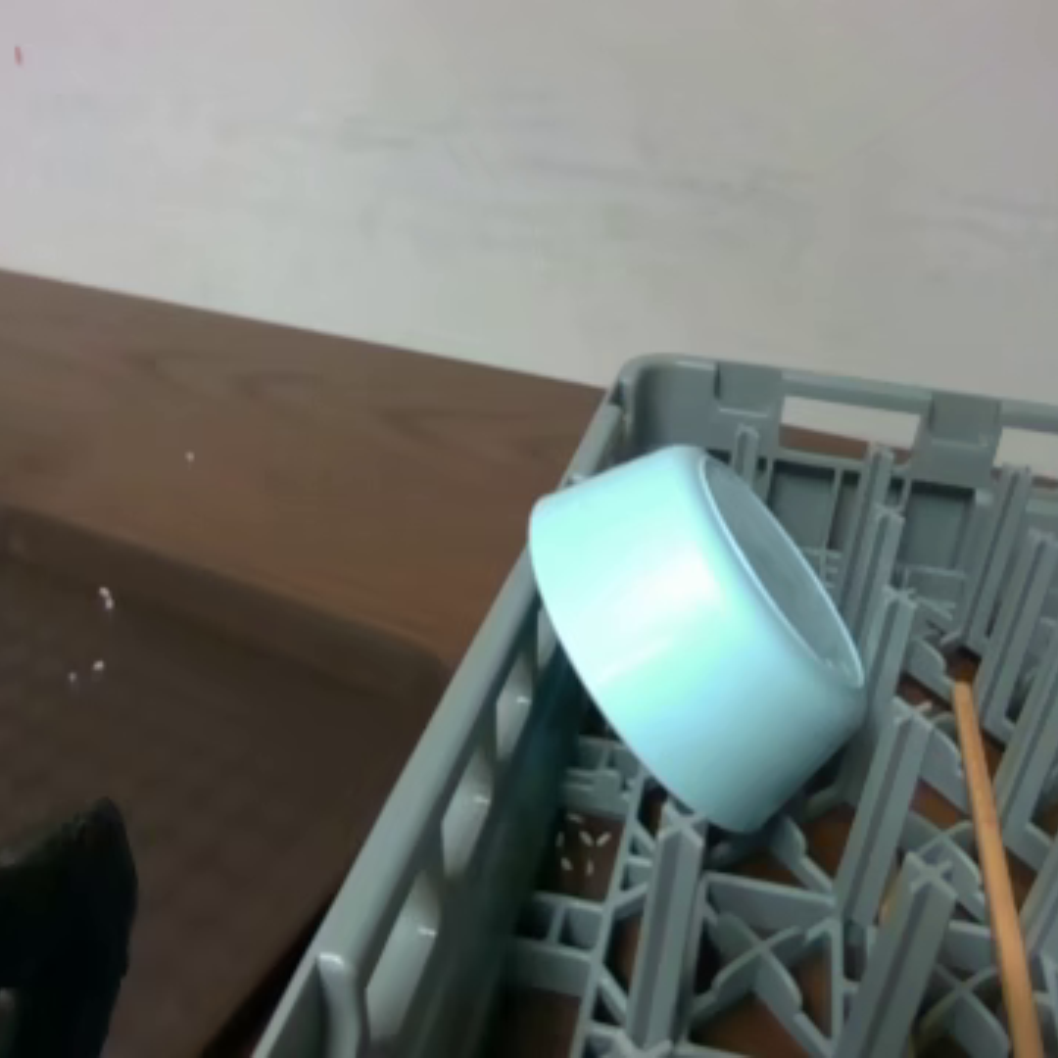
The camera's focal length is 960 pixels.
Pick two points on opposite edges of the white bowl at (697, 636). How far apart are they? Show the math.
True span ≈ 10.1 cm
Opposite edges: (592, 480), (806, 779)
Span in the image = √((806 - 592)² + (779 - 480)²) = 368 px
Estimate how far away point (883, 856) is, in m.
0.26
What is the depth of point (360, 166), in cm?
64.3
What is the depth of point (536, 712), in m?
0.28
